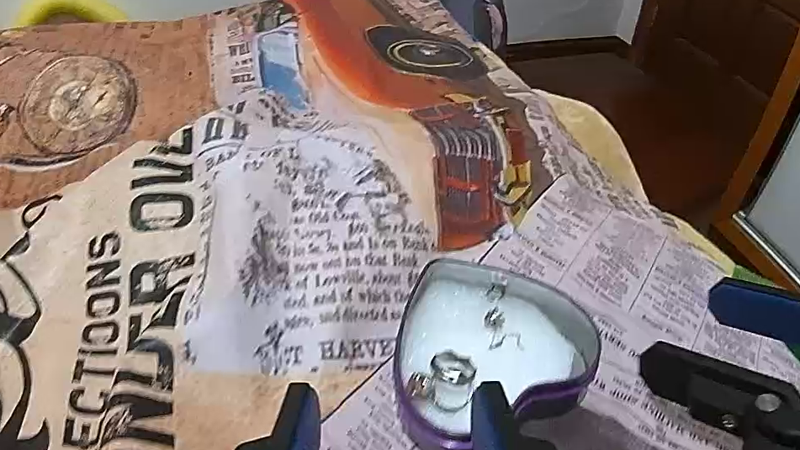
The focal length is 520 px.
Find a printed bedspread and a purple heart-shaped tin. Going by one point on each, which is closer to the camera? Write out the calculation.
Printed bedspread: at (143, 272), depth ≈ 26.7 cm
Purple heart-shaped tin: at (564, 391), depth ≈ 22.3 cm
Compare the depths: 22.3 < 26.7
Closer to the camera: purple heart-shaped tin
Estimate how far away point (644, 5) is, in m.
1.749
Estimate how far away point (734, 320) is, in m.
0.163
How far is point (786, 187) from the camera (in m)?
0.972
